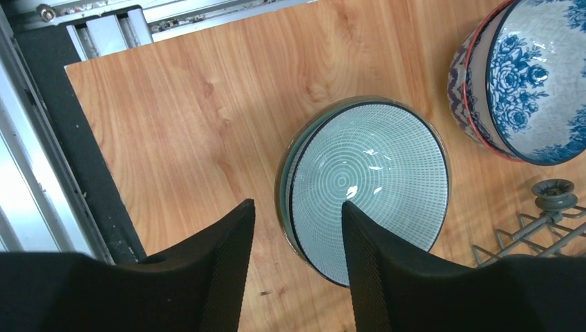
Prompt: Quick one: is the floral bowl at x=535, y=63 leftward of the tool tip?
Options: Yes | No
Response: No

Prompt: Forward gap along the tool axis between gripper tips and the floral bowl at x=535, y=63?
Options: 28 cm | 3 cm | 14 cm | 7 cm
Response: 14 cm

